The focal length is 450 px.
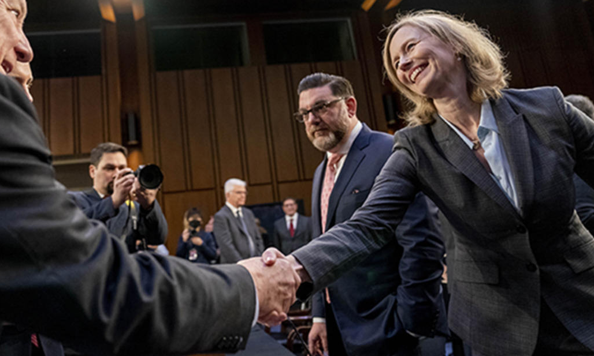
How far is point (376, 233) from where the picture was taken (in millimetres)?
1426

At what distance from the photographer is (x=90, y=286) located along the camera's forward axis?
0.60m

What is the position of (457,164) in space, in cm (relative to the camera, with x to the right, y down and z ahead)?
(47, -4, 131)

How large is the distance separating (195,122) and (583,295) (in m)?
7.21

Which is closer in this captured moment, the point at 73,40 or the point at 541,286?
the point at 541,286

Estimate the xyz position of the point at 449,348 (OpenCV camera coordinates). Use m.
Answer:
(1.43, 1.60, 4.23)

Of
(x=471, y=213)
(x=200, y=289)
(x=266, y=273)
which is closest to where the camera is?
(x=200, y=289)

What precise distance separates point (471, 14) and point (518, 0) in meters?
0.91

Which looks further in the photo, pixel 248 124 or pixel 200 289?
pixel 248 124

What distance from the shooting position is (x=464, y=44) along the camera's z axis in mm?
1495

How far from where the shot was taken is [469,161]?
4.25ft

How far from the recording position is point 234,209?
570cm

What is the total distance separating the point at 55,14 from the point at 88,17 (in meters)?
0.50

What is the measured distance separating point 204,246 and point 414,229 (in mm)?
3862

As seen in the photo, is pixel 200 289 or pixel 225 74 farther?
pixel 225 74

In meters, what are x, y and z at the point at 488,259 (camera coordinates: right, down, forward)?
(0.55, 0.23, 1.29)

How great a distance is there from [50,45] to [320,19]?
4860 millimetres

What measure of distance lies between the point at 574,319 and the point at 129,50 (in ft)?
26.5

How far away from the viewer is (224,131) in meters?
7.90

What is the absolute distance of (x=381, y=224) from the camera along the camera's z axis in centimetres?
144

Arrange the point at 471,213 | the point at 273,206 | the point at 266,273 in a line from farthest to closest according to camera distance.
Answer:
the point at 273,206 → the point at 471,213 → the point at 266,273

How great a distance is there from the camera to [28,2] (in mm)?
7228

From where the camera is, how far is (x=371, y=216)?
1444 millimetres
